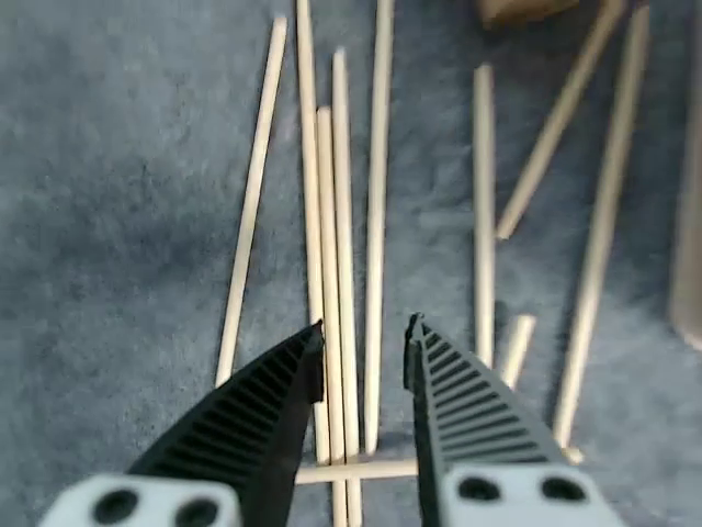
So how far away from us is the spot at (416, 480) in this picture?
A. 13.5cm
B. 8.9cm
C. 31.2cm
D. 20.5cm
D. 20.5cm
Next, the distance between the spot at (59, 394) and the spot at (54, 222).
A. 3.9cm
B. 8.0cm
B. 8.0cm
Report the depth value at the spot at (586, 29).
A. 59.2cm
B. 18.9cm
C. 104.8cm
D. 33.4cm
B. 18.9cm
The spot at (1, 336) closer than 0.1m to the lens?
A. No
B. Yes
A. No
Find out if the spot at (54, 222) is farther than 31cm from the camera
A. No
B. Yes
A. No
